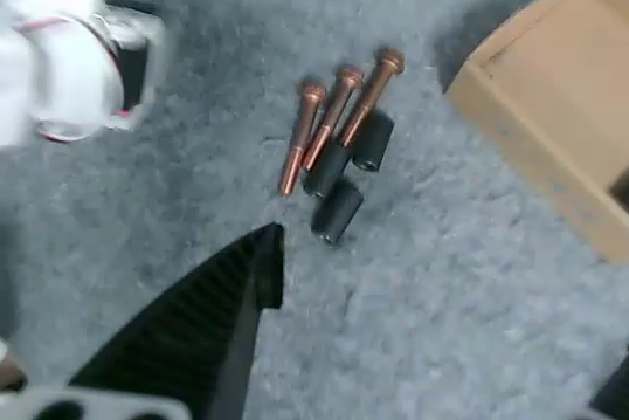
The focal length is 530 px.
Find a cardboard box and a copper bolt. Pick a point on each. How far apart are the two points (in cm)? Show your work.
Cardboard box: pixel (572, 84), depth ≈ 35.7 cm
Copper bolt: pixel (312, 93), depth ≈ 33.5 cm
Offset in the image plane ≈ 17.5 cm
Depth offset = 35.7 - 33.5 = 2.2 cm
Straight-line distance = sqrt(offset in the image plane^2 + depth offset^2) = sqrt(17.5^2 + 2.2^2) = 17.6 cm
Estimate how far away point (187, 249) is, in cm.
31.1
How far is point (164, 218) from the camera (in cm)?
31.6
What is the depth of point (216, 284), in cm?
10.3
